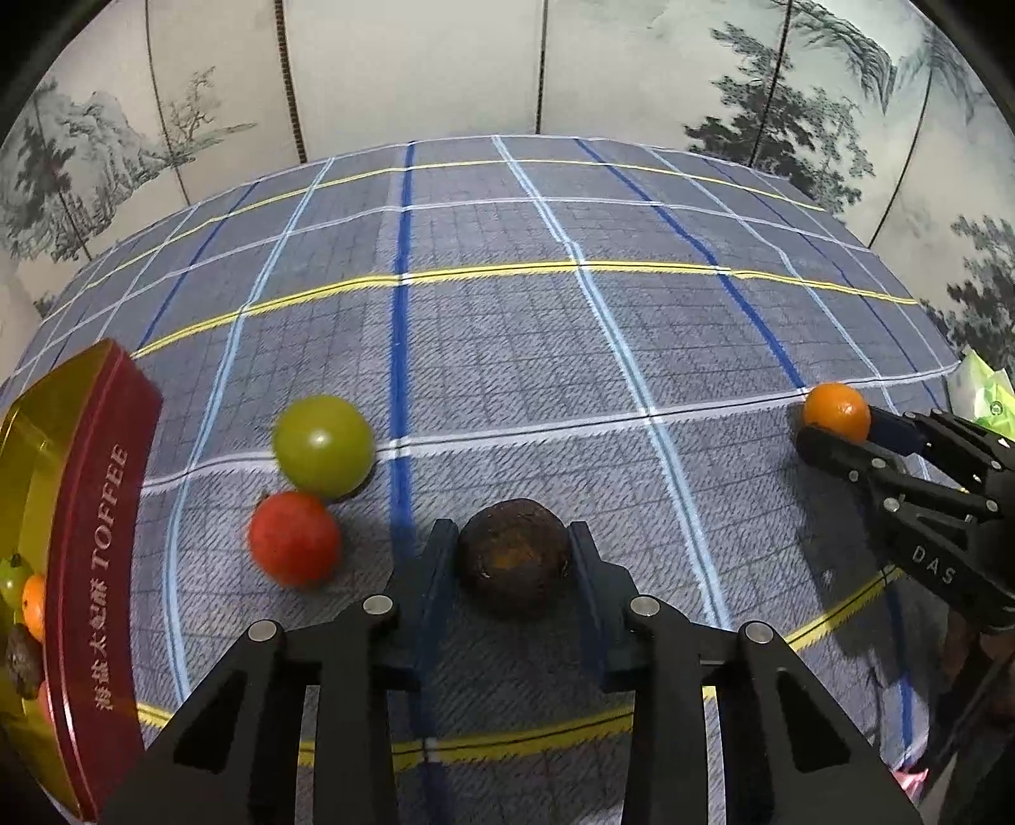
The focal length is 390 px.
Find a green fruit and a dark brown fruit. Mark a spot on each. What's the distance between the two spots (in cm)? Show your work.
Green fruit: at (324, 445), depth ≈ 11.2 cm
Dark brown fruit: at (512, 559), depth ≈ 10.1 cm
Gap in the image plane ≈ 6.6 cm
Depth gap = 11.2 - 10.1 = 1.1 cm
Distance = √(gap in the image plane² + depth gap²) = √(6.6² + 1.1²) = 6.7 cm
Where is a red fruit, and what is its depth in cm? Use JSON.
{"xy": [294, 538], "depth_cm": 9.9}
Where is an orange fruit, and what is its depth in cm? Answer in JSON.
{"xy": [836, 411], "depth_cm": 13.1}
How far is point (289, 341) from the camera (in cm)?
17.8
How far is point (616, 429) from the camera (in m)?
0.154
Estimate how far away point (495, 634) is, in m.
0.110
